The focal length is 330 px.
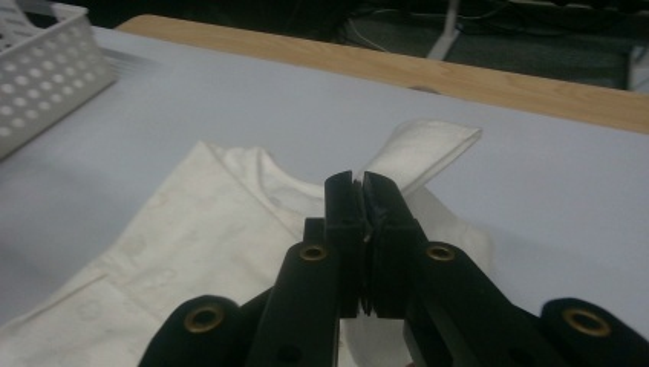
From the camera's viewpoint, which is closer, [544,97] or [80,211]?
[80,211]

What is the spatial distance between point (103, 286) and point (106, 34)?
0.440 meters

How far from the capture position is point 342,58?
0.440 metres

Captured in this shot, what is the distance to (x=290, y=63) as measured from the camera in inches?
17.31

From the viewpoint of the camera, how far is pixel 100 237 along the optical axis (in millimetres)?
263

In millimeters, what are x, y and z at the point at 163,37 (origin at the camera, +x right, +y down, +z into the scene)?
(-246, -226, 507)

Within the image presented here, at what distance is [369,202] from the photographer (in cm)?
9.1

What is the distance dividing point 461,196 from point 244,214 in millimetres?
171

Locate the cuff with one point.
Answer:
[427,150]

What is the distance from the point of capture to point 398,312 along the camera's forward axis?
79 mm

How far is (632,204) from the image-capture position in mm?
240

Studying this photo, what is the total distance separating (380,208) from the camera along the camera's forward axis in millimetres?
84

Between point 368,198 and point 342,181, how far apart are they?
0.054ft

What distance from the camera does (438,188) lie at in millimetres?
265

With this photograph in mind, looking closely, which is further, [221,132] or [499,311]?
[221,132]

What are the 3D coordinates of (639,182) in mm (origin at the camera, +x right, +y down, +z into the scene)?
(241, -1, 252)

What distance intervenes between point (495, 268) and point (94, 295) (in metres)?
0.274

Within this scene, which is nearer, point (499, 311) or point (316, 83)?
point (499, 311)
